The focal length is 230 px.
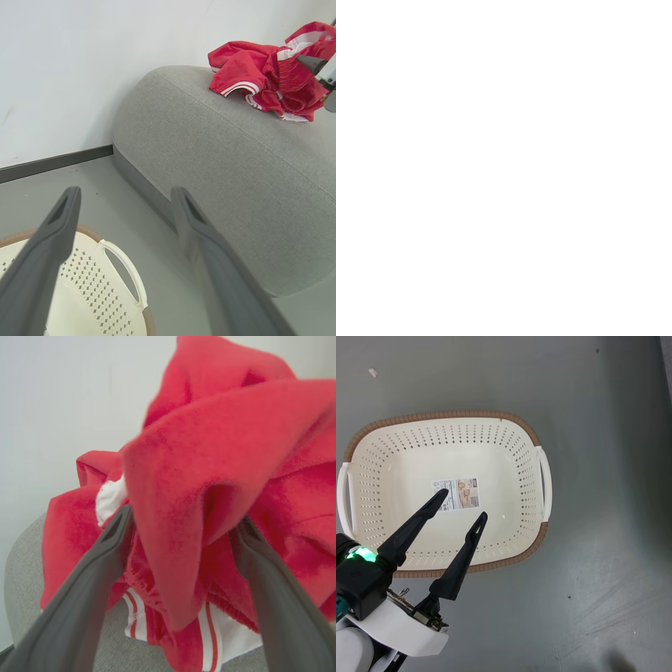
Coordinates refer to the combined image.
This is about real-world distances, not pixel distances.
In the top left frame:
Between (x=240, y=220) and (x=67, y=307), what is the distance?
13.70 inches

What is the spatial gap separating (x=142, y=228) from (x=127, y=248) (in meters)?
0.07

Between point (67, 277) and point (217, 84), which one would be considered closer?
point (67, 277)

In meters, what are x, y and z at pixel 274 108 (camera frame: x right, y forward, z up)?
(0.197, 0.458, 0.110)

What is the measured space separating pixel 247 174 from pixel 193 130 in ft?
0.42

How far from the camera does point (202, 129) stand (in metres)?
0.47

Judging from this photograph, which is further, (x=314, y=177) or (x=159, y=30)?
(x=159, y=30)

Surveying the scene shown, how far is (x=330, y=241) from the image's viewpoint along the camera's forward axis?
0.40m

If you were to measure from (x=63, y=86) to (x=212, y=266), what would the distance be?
1.565 feet

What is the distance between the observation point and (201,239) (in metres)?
0.08

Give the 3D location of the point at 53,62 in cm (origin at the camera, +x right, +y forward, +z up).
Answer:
(-21.0, 39.3, 19.6)

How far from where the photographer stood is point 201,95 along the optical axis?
18.79 inches

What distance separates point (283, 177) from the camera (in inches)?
16.29

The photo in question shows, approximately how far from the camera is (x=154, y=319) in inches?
17.46

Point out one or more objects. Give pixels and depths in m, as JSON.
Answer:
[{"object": "red clothing", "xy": [265, 79], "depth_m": 0.440}]

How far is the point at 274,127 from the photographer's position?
450mm

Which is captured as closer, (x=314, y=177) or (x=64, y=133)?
(x=314, y=177)

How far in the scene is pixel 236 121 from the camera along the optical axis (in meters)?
0.45
